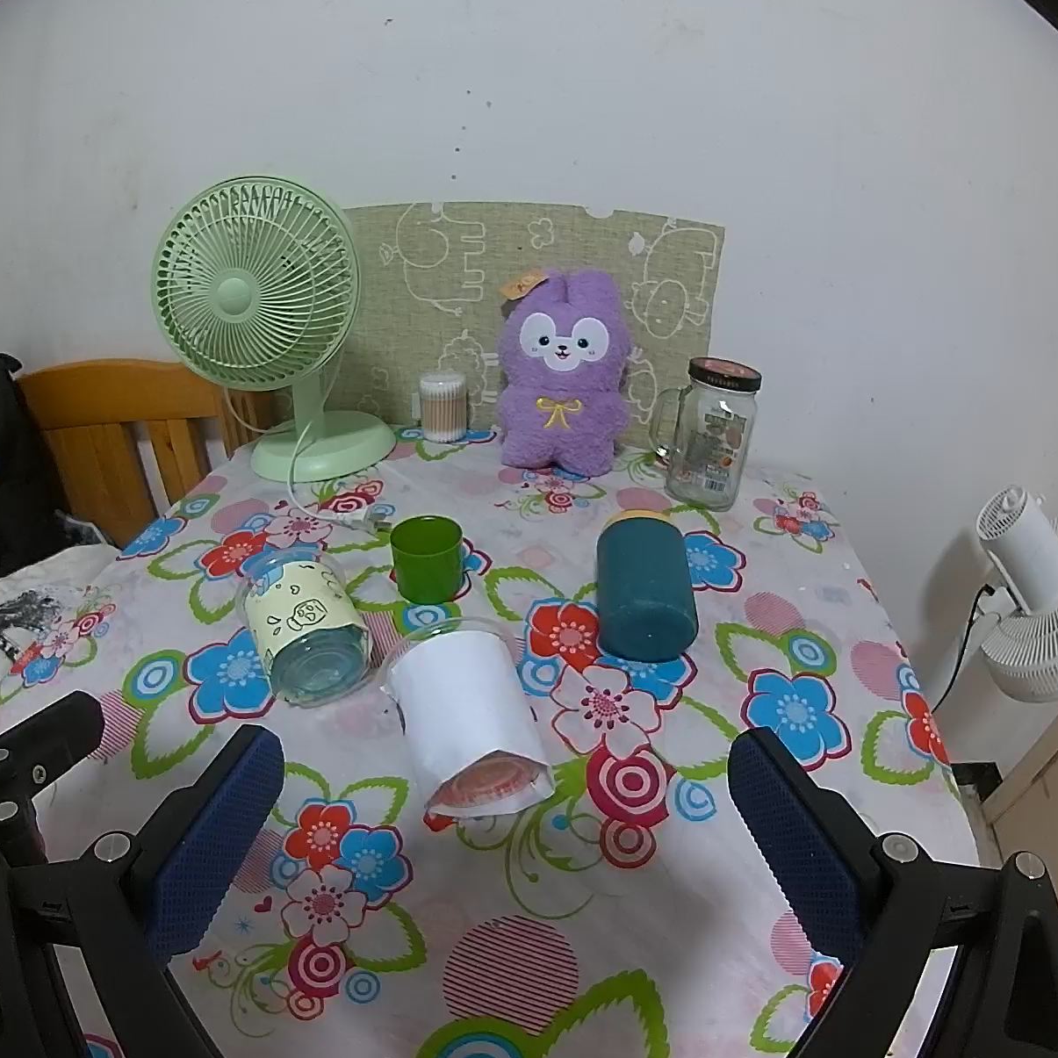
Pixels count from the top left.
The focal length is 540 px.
<question>Okay, and how long is the green cup?
1) 0.07 metres
2) 0.02 metres
3) 0.04 metres</question>
<answer>1) 0.07 metres</answer>
<question>Determine the physical width of the green cup.
1) 0.01 metres
2) 0.05 metres
3) 0.02 metres</question>
<answer>2) 0.05 metres</answer>
<question>Estimate the real-world distance between the green cup at (418, 571) and the green fan at (256, 285).
1) 0.50 metres
2) 0.29 metres</question>
<answer>2) 0.29 metres</answer>
